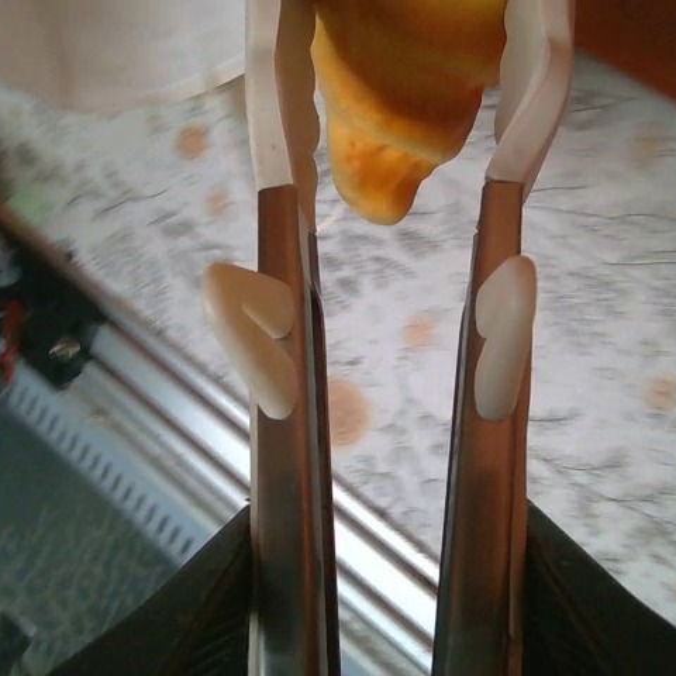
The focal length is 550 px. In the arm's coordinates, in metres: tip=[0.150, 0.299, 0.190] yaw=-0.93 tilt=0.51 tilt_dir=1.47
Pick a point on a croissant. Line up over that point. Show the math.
Croissant: pixel (404, 66)
Where the gripper would land: (524, 361)
Gap right in the image ≈ -0.014 m
Gap up in the image ≈ 0.095 m
Image right, in the arm's axes = (cos(yaw), sin(yaw)) = (cos(-0.93), sin(-0.93)) = (0.598, -0.802)
Image up, in the arm's axes = (-sin(yaw), cos(yaw)) = (0.802, 0.598)
Move = gap right · image right + gap up · image up = -0.014 · (0.598, -0.802) + 0.095 · (0.802, 0.598) = (0.068, 0.068) m
Goal = tip + move = (0.150, 0.299) + (0.068, 0.068) = (0.218, 0.367) m
Length of the move = √(0.068² + 0.068²) = 0.096 m
Already lined up (within 0.02 m)? 0.096 ≥ 0.02, so no
